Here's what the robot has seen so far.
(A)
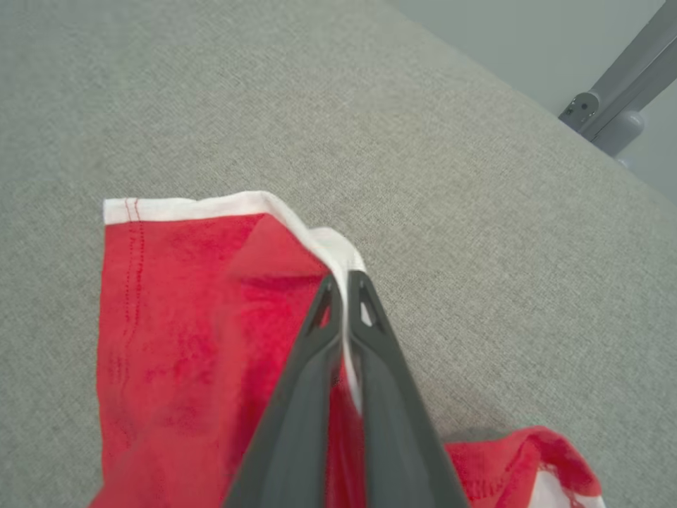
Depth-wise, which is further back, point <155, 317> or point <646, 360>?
Point <646, 360>
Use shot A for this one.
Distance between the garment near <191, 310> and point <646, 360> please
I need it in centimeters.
Around 24.4 centimetres
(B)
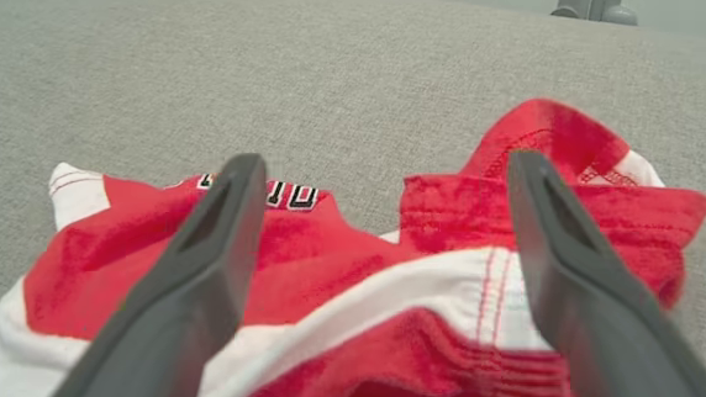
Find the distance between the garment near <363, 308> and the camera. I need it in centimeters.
Around 13.4 centimetres
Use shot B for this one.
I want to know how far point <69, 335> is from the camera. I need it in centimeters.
Around 17.1 centimetres
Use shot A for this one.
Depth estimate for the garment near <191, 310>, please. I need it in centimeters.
Around 16.5 centimetres
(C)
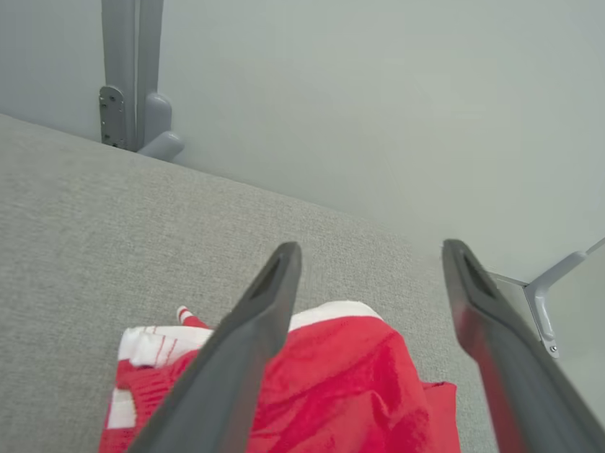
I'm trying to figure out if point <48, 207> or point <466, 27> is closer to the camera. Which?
Point <48, 207>
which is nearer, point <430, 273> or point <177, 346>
Point <177, 346>
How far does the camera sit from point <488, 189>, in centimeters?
Around 70.6 centimetres
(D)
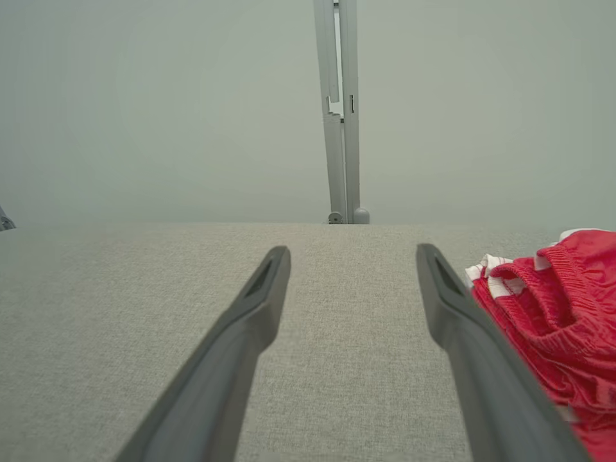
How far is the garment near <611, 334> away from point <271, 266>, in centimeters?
Around 19.7 centimetres
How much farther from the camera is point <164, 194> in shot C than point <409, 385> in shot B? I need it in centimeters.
19.4 centimetres
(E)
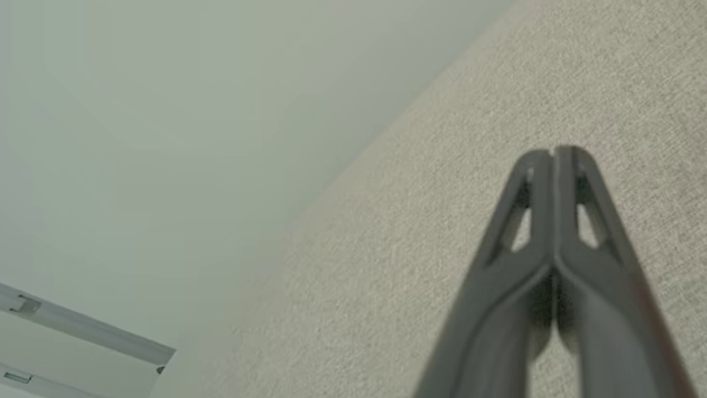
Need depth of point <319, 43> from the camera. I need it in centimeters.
Around 84.7 centimetres
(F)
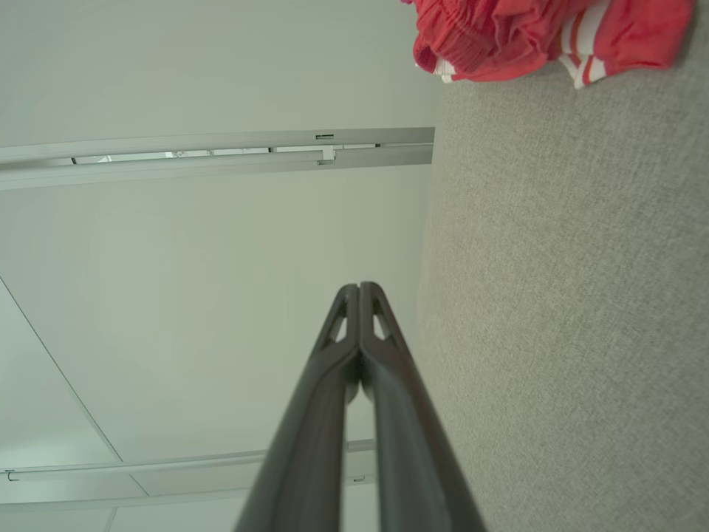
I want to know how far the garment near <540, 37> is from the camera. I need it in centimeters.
Around 14.1 centimetres
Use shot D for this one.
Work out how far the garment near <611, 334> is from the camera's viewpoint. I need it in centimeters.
Around 15.7 centimetres
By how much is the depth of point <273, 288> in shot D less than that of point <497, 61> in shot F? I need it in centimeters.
8.7 centimetres
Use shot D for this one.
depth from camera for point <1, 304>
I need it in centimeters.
Around 36.5 centimetres
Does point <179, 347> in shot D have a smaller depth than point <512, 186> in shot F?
No
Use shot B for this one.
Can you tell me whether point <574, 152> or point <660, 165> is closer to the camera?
Point <574, 152>
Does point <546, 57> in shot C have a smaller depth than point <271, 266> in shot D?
No
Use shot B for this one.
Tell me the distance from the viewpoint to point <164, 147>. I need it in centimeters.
Around 32.0 centimetres
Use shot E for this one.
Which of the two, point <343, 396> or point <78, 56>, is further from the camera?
Point <78, 56>
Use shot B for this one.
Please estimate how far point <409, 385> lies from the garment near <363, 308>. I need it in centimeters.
Around 1.8 centimetres
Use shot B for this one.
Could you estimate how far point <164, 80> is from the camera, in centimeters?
Around 37.1 centimetres
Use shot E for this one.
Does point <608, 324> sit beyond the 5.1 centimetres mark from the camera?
Yes
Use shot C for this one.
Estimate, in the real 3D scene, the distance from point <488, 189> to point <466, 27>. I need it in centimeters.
Around 34.6 centimetres
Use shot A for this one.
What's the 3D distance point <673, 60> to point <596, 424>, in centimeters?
Around 47.8 centimetres
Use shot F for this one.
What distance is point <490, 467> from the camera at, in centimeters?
Around 29.4 centimetres
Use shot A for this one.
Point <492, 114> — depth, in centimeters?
Around 25.5 centimetres
